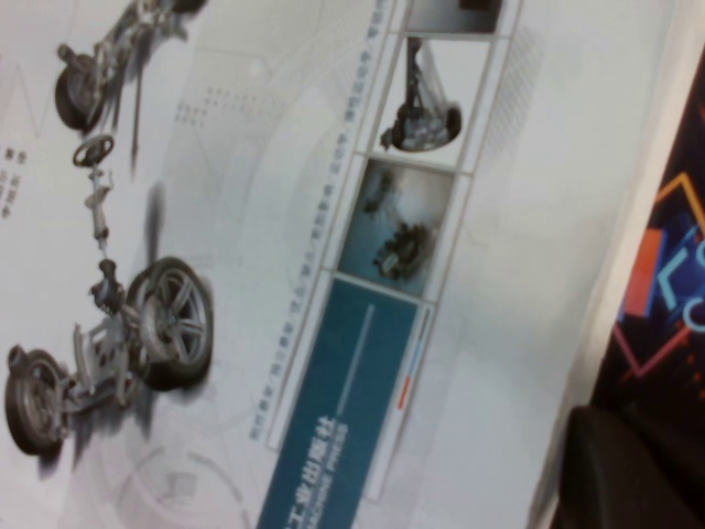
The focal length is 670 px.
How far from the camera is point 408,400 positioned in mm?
139

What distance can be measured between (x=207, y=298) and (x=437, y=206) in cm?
6.6

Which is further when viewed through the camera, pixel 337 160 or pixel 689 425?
pixel 337 160

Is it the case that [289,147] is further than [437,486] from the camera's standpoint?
Yes

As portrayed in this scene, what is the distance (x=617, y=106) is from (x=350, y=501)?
0.095 meters

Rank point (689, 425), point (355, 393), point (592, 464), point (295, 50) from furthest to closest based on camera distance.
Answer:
point (295, 50), point (355, 393), point (689, 425), point (592, 464)

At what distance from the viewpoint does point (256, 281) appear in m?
0.163

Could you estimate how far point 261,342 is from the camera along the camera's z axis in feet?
0.524

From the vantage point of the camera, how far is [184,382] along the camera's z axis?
170 mm

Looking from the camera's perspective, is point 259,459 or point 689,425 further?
point 259,459

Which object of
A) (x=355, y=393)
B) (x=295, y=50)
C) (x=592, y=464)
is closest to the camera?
(x=592, y=464)

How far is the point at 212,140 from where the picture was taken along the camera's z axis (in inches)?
6.98

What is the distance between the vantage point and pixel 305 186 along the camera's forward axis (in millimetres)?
159

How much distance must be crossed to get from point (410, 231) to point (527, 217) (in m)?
0.025

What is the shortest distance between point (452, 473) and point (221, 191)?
0.091 metres

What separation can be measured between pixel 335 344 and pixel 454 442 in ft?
0.112

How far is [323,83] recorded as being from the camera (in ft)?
0.529

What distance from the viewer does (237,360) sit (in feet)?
0.534

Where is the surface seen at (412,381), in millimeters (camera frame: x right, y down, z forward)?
(13, 21, 139)

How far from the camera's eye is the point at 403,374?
14.0 cm

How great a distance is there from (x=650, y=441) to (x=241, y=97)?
0.126m

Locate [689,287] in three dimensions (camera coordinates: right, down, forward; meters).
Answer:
(0.061, 0.001, 0.121)

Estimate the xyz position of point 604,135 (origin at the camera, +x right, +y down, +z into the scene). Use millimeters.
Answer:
(48, -27, 127)
